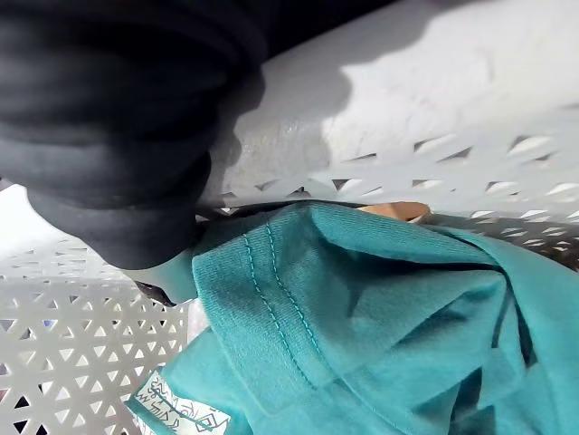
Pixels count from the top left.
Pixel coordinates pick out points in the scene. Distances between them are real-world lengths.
est. distance point x=343, y=355 to point x=201, y=292 - 0.044 m
direct distance point x=31, y=343–point x=462, y=115 - 0.222 m
point x=80, y=381 camera depth - 0.179 m
point x=201, y=292 distance to camera - 0.076 m
nearer item, point x=462, y=115 vs point x=118, y=398 - Point x=462, y=115
